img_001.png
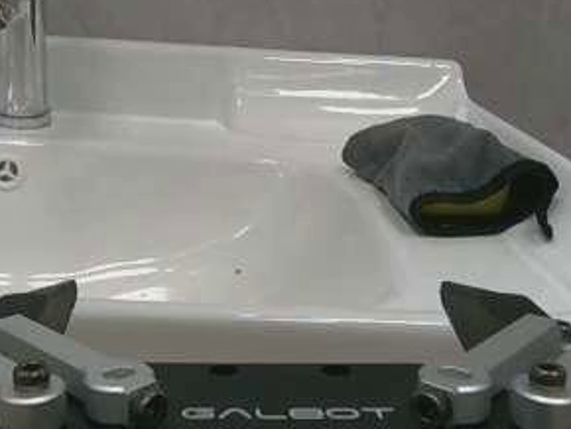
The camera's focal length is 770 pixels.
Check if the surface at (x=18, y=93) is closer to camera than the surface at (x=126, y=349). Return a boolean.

false

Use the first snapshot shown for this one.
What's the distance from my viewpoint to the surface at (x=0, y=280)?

It's roughly 616mm from the lens.

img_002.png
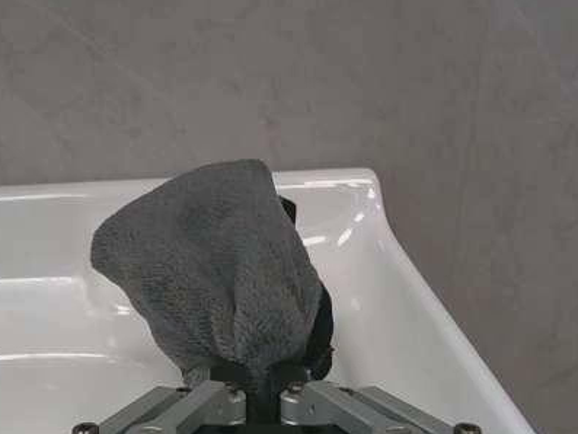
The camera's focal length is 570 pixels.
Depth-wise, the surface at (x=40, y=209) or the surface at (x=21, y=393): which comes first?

Closer: the surface at (x=21, y=393)

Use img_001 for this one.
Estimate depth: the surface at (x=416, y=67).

That's 733mm.

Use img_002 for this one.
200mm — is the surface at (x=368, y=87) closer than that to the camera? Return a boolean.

false

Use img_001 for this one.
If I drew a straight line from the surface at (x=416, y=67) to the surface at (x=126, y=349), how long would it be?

Looks like 497mm.

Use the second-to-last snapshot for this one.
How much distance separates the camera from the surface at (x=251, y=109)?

It's about 701mm away.

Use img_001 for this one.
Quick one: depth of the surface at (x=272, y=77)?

The surface at (x=272, y=77) sits about 713mm away.

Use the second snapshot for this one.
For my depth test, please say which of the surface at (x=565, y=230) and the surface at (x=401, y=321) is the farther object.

The surface at (x=565, y=230), I'd say.

